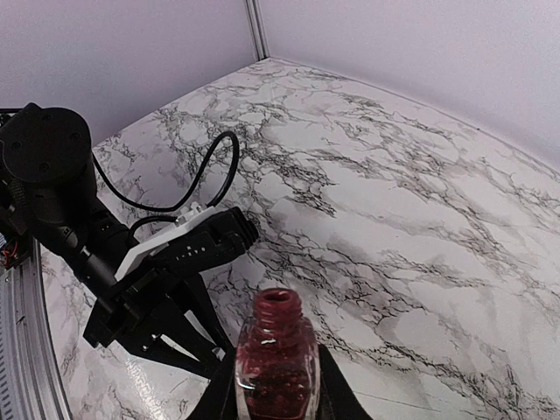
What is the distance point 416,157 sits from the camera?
40.4cm

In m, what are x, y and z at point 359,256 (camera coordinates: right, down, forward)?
(0.093, 0.053, 0.312)

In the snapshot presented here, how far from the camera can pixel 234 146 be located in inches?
18.53

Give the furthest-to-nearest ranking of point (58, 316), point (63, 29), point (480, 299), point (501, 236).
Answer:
point (63, 29)
point (58, 316)
point (501, 236)
point (480, 299)

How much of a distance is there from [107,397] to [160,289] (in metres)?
0.175

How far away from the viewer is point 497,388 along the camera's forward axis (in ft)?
0.596

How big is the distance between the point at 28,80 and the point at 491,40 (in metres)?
0.917

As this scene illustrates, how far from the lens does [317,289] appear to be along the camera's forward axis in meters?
0.295

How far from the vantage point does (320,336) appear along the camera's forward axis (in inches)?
10.21

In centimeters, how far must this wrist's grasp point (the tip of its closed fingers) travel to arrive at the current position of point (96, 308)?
13.2

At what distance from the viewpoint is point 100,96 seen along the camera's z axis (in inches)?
24.52

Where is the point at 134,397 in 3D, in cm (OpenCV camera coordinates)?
(-13.6, 18.7, 23.5)

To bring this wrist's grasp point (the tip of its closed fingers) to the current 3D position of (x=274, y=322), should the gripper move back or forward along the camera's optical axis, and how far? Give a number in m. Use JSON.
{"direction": "back", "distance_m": 0.025}

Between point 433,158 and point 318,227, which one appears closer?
point 318,227

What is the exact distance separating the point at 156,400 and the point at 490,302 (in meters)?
0.343

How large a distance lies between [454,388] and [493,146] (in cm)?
38.2

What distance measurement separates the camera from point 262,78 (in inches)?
27.42

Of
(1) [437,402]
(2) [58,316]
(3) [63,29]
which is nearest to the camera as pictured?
(1) [437,402]

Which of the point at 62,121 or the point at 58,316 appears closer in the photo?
the point at 62,121

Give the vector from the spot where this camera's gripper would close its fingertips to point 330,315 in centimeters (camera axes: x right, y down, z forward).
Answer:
(5.4, 5.1, 17.9)

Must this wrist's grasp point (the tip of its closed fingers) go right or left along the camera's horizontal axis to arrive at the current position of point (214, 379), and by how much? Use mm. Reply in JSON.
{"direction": "left", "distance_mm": 17}

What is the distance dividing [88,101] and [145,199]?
38.7 centimetres

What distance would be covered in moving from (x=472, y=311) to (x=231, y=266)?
262 mm

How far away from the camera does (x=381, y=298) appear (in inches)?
10.76

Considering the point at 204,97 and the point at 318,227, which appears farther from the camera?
the point at 204,97

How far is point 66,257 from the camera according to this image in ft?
0.632

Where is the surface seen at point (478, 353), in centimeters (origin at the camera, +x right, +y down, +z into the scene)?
(18.9, 13.4, 21.0)
